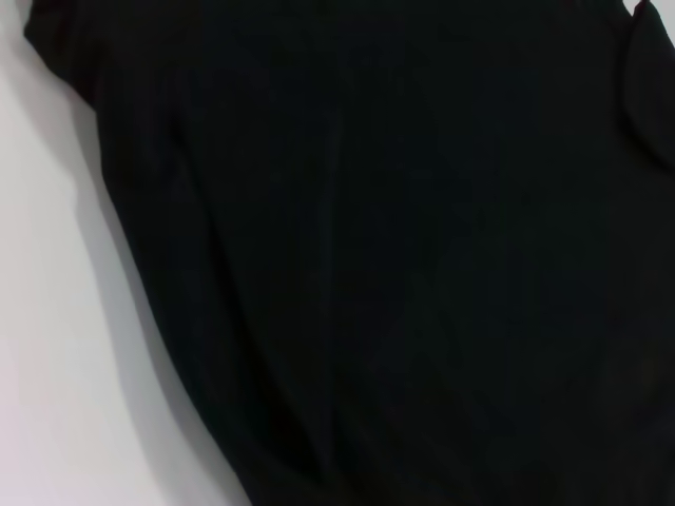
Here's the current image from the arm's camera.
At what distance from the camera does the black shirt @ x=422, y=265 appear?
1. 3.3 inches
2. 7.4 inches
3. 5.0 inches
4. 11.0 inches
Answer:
4
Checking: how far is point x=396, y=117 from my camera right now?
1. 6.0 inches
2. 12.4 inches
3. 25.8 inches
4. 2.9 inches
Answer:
2
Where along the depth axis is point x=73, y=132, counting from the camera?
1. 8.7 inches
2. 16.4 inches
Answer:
1
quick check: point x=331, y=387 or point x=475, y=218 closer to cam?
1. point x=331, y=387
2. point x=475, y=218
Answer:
1
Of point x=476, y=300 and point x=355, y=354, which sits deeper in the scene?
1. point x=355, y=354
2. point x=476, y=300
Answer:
2
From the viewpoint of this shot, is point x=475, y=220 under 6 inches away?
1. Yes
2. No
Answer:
2
